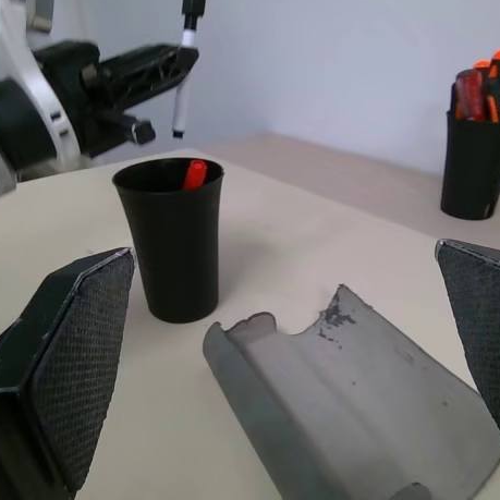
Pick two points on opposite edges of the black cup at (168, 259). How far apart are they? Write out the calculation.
Physical span ≈ 12.6 cm
Opposite edges: (168, 158), (168, 321)
Span in pixels = 321 - 158 = 163 px
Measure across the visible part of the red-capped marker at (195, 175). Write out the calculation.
Physical span ≈ 1.7 cm
Opposite edges: (193, 188), (199, 161)
Span in pixels = sqrt((199 - 193)^2 + (188 - 161)^2) = 28 px
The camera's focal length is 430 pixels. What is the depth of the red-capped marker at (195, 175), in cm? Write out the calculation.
Depth = focal length * physical span / span in pixels = 430 * 1.7 / 28 = 26.1 cm
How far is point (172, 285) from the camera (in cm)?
30.8
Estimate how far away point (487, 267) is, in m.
0.081
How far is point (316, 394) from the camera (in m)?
0.256
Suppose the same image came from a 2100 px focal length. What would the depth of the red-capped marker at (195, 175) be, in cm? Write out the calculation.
Depth = focal length * physical span / span in pixels = 2100 * 1.7 / 28 = 127.5 cm
